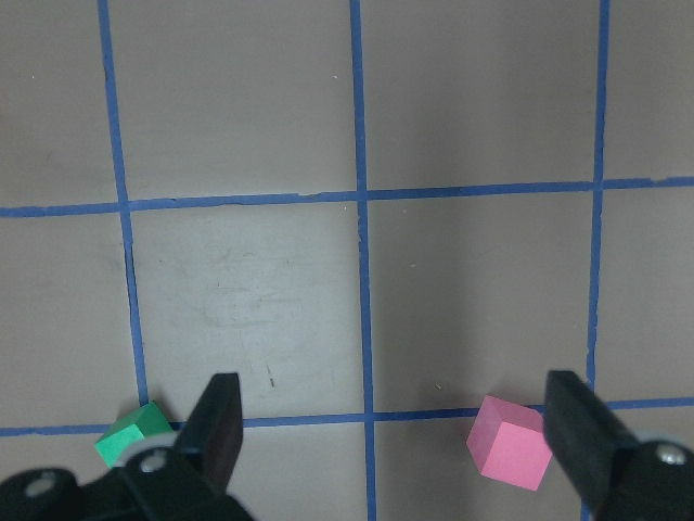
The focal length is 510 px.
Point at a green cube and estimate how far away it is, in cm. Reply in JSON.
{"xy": [129, 434], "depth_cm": 49.0}
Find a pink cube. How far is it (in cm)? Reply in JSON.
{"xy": [508, 441], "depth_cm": 48.6}
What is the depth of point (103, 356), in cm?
53.0
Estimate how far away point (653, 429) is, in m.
0.55
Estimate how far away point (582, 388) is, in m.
0.13
